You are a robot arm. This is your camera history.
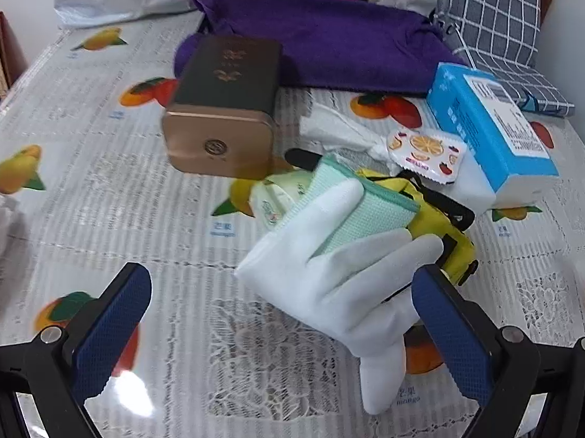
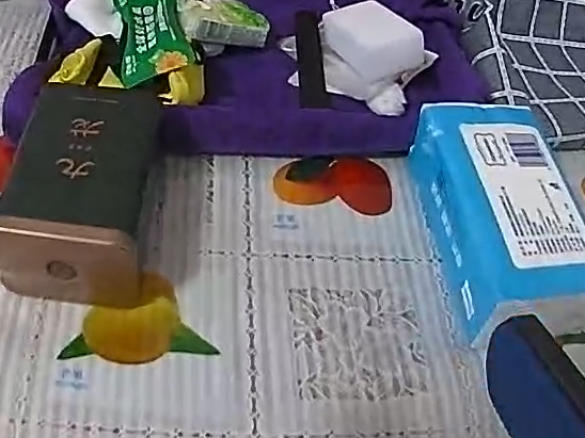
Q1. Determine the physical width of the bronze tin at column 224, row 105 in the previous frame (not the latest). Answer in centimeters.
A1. 7.5 centimetres.

